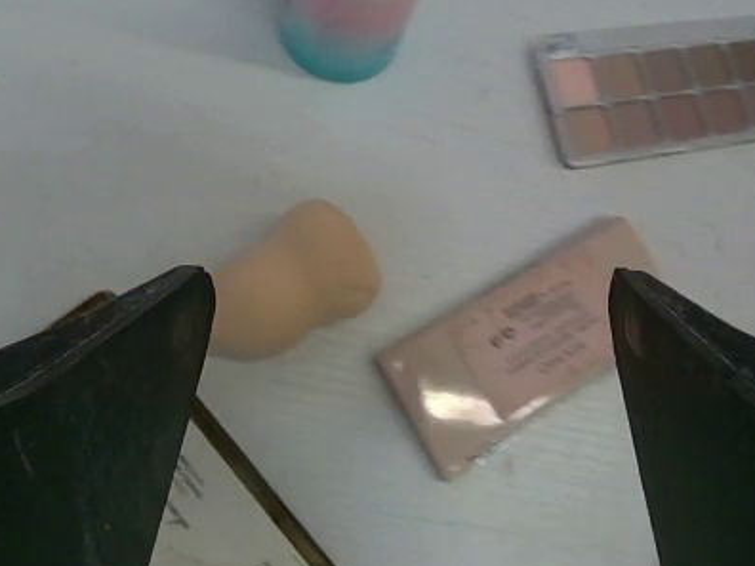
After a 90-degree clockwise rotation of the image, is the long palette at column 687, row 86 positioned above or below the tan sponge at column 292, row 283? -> below
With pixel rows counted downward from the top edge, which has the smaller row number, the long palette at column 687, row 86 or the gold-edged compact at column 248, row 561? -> the long palette
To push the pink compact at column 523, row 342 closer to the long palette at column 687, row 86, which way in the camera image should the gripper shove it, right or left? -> right
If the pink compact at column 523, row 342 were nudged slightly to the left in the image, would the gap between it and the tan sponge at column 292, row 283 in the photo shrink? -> yes
